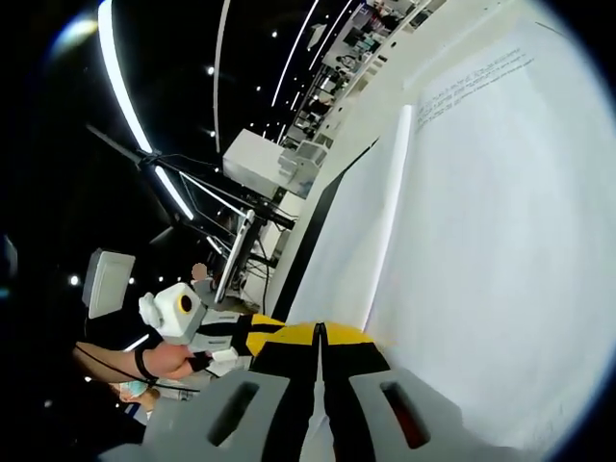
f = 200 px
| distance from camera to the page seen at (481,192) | 0.068 m |
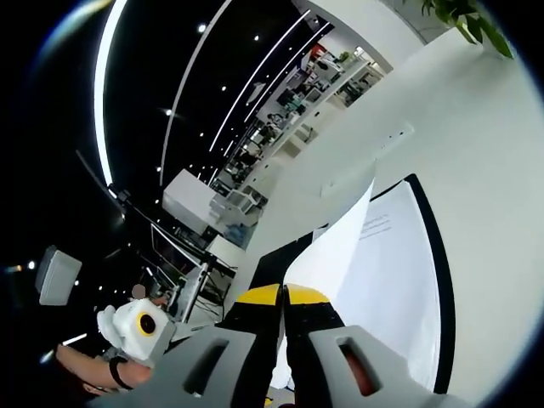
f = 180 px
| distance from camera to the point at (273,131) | 5.198 m |
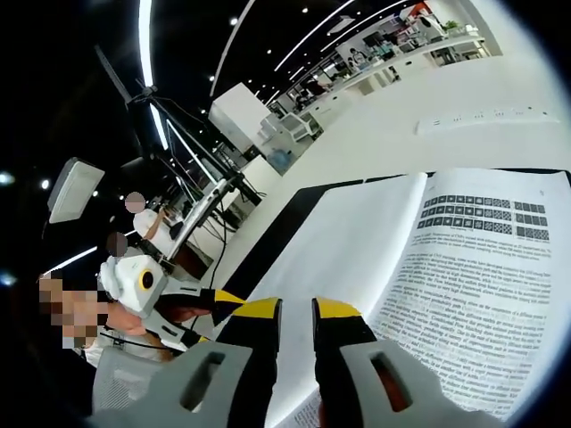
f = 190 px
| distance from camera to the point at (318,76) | 4.173 m |
